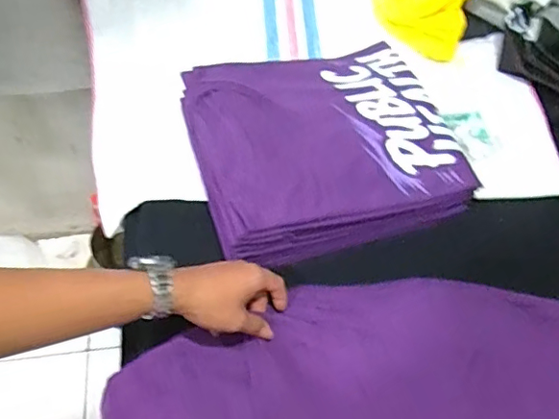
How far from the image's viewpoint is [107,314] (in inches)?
19.10

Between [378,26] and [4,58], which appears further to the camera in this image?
[4,58]

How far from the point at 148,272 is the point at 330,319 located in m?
0.235

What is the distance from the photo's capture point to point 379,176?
0.670 metres

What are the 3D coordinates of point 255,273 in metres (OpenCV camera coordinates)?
(-0.025, 0.067, 0.569)

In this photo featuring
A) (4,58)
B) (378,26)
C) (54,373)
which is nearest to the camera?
(378,26)

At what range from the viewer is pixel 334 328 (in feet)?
2.072

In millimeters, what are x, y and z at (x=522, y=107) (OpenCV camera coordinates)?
(371, -156, 831)

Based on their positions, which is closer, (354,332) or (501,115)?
(354,332)

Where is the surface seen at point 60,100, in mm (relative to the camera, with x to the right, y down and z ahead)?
(-481, -240, 1196)

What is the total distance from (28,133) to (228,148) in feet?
2.573

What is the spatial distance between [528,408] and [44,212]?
1.330 m

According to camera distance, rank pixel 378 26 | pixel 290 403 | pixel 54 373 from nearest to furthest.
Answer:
pixel 290 403 < pixel 378 26 < pixel 54 373

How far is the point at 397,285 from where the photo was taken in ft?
2.135

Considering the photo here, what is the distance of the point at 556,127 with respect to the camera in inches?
32.65

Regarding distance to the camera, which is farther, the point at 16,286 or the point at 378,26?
the point at 378,26

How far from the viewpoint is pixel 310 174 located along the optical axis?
66.1 centimetres

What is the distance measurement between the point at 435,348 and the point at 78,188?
1.150 meters

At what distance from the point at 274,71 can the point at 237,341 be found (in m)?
0.372

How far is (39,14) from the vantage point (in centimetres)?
103.7

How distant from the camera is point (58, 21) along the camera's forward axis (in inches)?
41.57

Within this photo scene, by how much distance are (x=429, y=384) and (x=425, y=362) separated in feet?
0.078

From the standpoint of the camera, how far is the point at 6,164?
1342 millimetres
